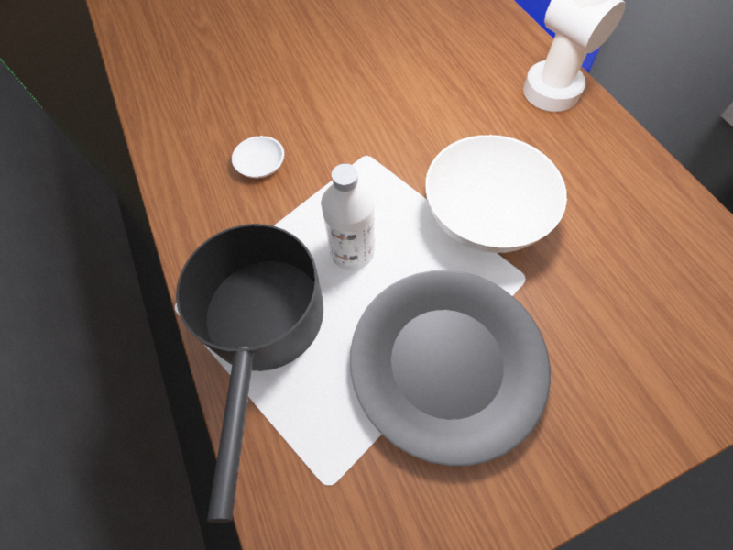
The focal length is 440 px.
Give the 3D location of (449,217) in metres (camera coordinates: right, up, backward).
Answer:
(0.125, 0.087, -0.673)

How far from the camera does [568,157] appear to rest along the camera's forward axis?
2.410 feet

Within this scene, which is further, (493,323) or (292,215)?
(292,215)

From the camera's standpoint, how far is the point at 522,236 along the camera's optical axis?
2.121 feet

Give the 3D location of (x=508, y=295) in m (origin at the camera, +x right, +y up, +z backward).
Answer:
(0.191, -0.028, -0.601)

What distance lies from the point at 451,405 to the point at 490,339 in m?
0.104

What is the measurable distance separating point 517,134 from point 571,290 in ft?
0.968

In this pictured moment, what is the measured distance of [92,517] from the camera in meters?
0.729

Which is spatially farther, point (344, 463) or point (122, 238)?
point (122, 238)

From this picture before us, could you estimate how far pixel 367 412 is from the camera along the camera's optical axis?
0.536 metres

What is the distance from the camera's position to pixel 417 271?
64.4cm

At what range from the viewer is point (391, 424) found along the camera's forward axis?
1.750ft

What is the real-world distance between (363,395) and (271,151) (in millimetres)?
436

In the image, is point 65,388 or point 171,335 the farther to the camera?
point 171,335

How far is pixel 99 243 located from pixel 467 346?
1.124m

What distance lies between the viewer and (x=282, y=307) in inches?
24.36

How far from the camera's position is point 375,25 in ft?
2.951

